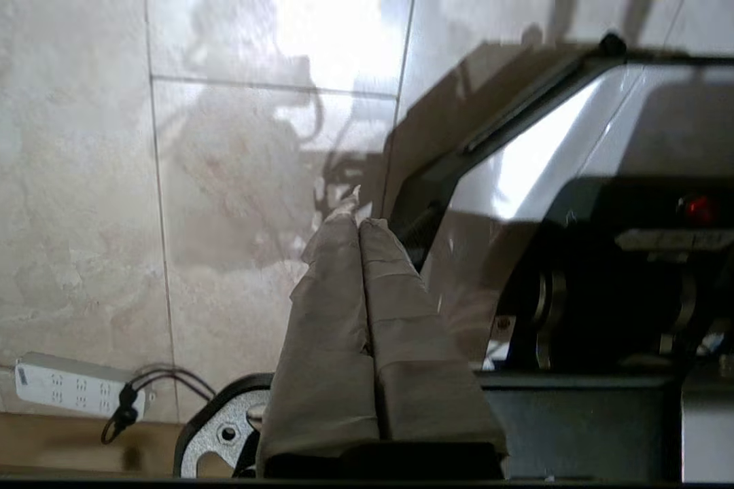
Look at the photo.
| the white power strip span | 0.191 meters |
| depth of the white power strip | 0.792 meters |
